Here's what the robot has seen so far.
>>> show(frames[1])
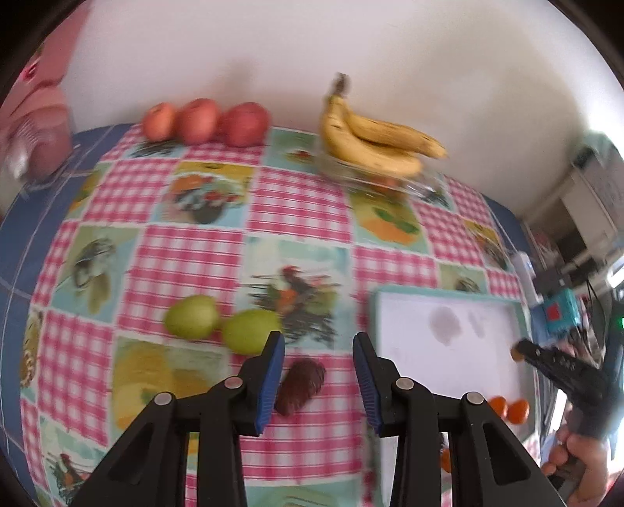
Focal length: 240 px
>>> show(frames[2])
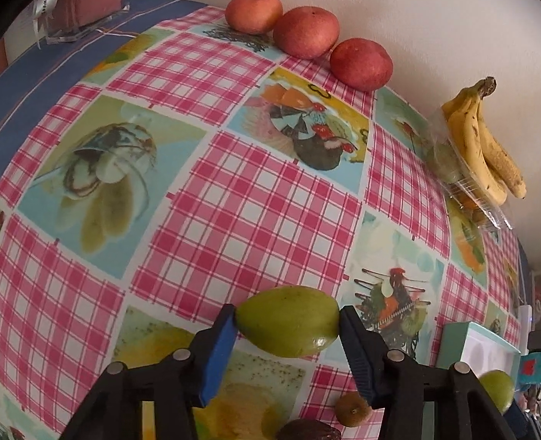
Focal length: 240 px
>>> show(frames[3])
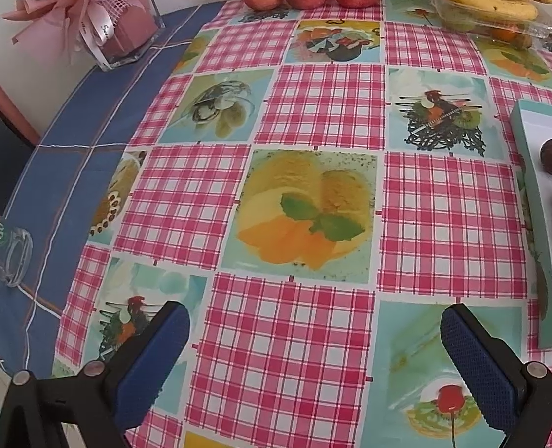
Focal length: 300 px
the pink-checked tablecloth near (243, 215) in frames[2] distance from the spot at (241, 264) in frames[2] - 3.0 cm
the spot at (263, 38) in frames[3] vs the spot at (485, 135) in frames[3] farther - the spot at (263, 38) in frames[3]
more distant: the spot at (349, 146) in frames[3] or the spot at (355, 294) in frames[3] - the spot at (349, 146) in frames[3]
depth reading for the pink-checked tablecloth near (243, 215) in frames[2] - 14.3 cm
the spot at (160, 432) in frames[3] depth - 18.0 cm
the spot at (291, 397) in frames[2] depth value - 11.1 cm
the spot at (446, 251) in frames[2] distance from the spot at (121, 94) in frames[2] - 33.3 cm
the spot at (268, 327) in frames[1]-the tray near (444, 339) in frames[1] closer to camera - the spot at (268, 327) in frames[1]
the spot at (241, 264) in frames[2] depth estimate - 13.3 cm
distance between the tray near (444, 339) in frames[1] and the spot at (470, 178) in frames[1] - 41.5 cm
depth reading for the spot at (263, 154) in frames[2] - 16.2 cm
